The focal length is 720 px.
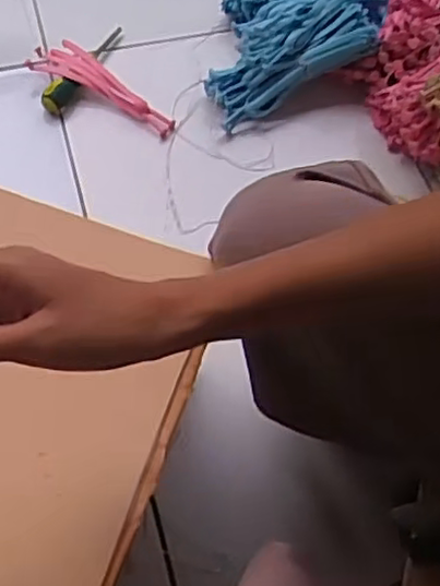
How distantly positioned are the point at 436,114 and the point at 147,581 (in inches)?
21.08

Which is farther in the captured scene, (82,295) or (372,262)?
(372,262)

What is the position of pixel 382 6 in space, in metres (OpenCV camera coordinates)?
(0.198, -0.347, 0.849)

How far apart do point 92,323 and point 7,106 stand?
2.079 feet

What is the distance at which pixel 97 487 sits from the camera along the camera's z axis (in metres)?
0.445

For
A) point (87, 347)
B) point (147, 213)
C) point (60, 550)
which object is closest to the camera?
point (87, 347)

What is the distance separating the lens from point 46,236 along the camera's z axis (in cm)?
50.1

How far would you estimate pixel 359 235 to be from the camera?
1.246ft

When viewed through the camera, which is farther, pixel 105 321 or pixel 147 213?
pixel 147 213

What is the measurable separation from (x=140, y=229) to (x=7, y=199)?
0.971ft

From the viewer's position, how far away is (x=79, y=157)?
824 mm

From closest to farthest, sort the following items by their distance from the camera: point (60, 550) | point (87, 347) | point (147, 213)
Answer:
point (87, 347)
point (60, 550)
point (147, 213)

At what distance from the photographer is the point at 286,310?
0.361 m

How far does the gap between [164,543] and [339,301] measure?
37.9cm

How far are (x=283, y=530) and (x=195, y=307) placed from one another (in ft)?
1.385

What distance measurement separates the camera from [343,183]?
0.476 metres

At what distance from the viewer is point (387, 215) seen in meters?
0.388

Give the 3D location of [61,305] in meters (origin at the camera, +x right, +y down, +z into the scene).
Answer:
(-0.067, 0.005, 0.307)

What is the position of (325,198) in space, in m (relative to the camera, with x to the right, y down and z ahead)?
(0.069, -0.062, 0.469)

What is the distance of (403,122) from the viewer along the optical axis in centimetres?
78.6

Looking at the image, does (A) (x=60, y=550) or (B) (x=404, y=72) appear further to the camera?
(B) (x=404, y=72)

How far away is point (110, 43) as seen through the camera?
87.5cm

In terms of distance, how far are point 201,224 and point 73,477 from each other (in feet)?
1.279
